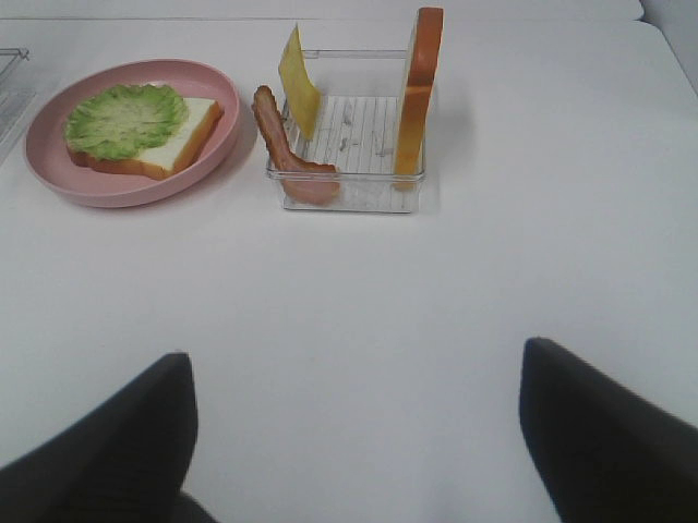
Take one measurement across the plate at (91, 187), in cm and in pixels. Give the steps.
Real size ≈ 19.9 cm
Edges: (31, 166), (239, 101)
Apparent size = √((239 - 31)² + (166 - 101)²) = 218 px
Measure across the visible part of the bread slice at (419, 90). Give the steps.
Real size ≈ 2.1 cm
Edges: (403, 88), (430, 93)
Apparent size = √((430 - 403)² + (93 - 88)²) = 27 px
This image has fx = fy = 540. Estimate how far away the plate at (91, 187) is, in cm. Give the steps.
Depth = focal length · real size / apparent size = 540 · 19.9 / 218 = 49.3 cm
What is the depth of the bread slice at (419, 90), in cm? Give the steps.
Depth = focal length · real size / apparent size = 540 · 2.1 / 27 = 42.0 cm
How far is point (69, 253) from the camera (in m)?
0.463
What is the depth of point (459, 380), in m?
0.372
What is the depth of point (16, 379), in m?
0.389
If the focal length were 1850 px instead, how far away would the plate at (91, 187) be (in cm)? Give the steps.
Depth = focal length · real size / apparent size = 1850 · 19.9 / 218 = 168.9 cm
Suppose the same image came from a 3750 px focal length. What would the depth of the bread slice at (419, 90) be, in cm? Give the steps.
Depth = focal length · real size / apparent size = 3750 · 2.1 / 27 = 291.7 cm
